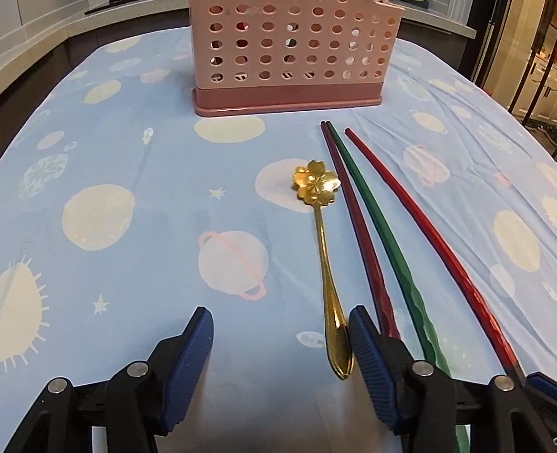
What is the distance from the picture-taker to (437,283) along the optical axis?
139 millimetres

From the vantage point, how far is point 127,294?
0.124 m

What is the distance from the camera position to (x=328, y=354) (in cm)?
11.5

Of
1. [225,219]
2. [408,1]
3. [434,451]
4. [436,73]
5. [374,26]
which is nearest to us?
[434,451]

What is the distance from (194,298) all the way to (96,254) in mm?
63

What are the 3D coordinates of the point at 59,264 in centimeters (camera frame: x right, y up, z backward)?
(-12.2, -2.0, -12.9)

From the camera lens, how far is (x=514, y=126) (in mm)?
305

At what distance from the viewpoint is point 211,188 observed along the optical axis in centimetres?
17.2

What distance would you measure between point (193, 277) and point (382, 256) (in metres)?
0.097

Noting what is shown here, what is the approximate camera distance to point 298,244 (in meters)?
0.150

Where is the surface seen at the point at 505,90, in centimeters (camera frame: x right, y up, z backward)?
(175.5, 107.0, -157.9)

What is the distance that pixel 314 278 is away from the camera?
0.138 meters

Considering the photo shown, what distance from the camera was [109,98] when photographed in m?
0.250

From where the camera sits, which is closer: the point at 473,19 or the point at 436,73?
the point at 436,73

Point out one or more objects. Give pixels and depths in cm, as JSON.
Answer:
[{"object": "pink perforated utensil holder", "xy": [289, 27], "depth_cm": 18.7}, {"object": "dark red chopstick", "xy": [356, 221], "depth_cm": 16.2}, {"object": "bright red chopstick", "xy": [435, 238], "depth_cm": 15.8}, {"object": "green chopstick", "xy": [382, 230], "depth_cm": 15.8}, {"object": "gold flower spoon", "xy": [323, 254], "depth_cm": 14.7}]

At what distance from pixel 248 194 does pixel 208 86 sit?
108 mm

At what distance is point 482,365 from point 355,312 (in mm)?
81

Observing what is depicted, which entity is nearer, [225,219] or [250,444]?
[250,444]
